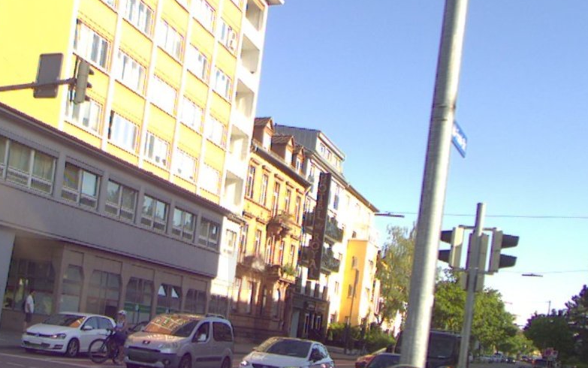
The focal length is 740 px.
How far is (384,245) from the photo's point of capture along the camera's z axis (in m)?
80.1

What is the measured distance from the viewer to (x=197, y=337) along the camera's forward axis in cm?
2032

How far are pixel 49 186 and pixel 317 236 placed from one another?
34.0 m

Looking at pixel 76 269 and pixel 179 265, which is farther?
pixel 179 265

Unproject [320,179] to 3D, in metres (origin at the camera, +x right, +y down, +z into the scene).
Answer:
(1.93, -0.25, 62.60)

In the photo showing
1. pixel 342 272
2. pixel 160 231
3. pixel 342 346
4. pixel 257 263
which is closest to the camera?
pixel 160 231

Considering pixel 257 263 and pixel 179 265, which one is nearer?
pixel 179 265

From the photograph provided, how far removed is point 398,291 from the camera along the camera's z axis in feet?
263

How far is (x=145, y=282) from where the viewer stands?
37783 millimetres

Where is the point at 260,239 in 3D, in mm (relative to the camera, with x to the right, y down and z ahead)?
(-2460, 3803, 53808)

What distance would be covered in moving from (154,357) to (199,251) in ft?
80.3

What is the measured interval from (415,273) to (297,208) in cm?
2100

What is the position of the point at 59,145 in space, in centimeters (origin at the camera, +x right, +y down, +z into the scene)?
(-963, -162, 2996)

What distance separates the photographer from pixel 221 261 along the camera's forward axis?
4600cm

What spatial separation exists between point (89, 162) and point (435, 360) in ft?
56.0

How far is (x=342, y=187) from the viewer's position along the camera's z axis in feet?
239

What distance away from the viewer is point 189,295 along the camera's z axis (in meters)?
44.0

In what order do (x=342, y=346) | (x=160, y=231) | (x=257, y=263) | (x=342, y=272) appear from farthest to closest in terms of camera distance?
(x=342, y=272)
(x=342, y=346)
(x=257, y=263)
(x=160, y=231)

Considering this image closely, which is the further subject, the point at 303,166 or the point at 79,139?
the point at 303,166

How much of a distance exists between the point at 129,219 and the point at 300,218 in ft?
89.3

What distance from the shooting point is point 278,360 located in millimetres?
18183

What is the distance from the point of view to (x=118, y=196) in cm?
3500

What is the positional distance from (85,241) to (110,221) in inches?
87.8
